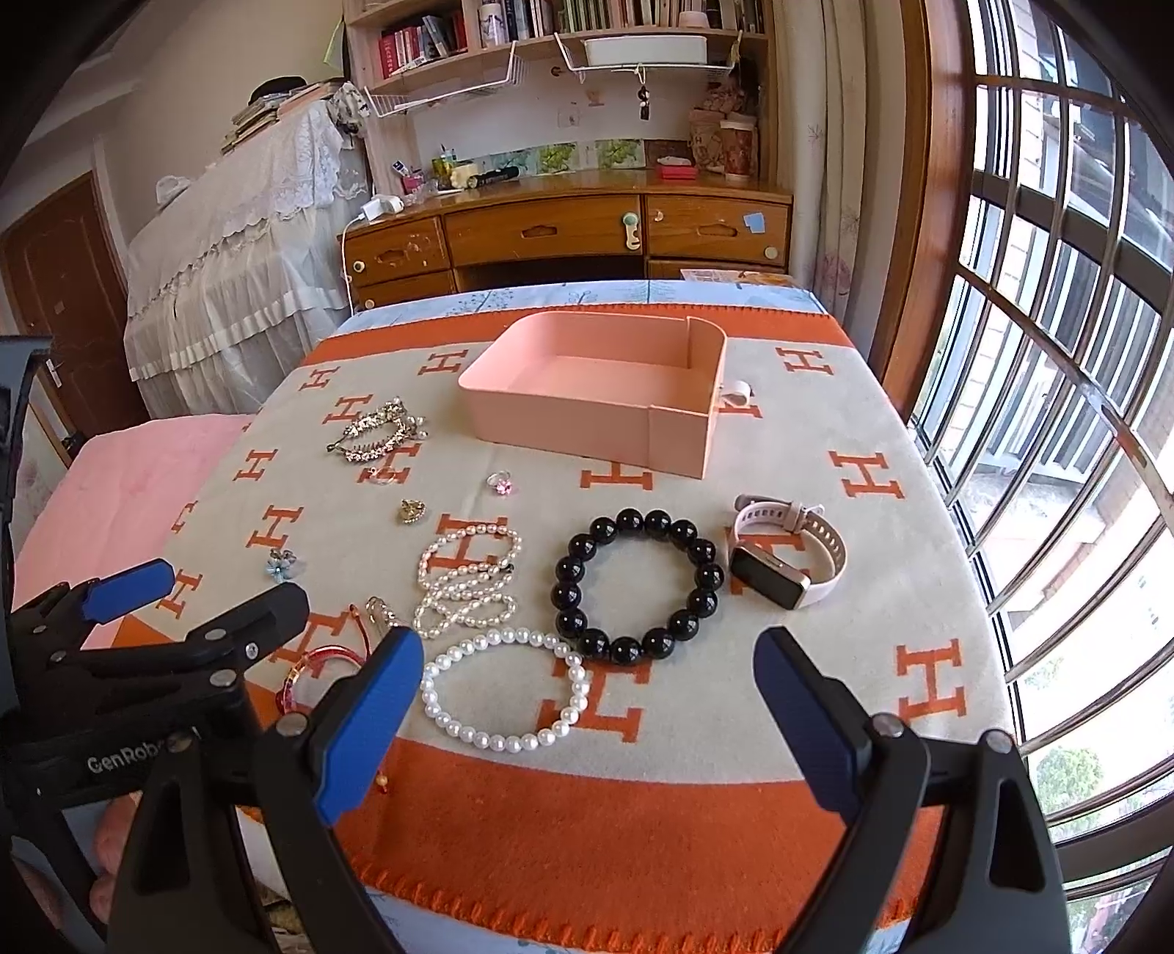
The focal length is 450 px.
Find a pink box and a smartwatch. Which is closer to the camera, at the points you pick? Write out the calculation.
Pink box: at (625, 389), depth ≈ 34.8 cm
Smartwatch: at (784, 584), depth ≈ 20.0 cm
Compare the depths: 20.0 < 34.8
Closer to the camera: smartwatch
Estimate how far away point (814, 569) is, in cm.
22.3
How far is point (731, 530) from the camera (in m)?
0.228
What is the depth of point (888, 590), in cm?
20.6
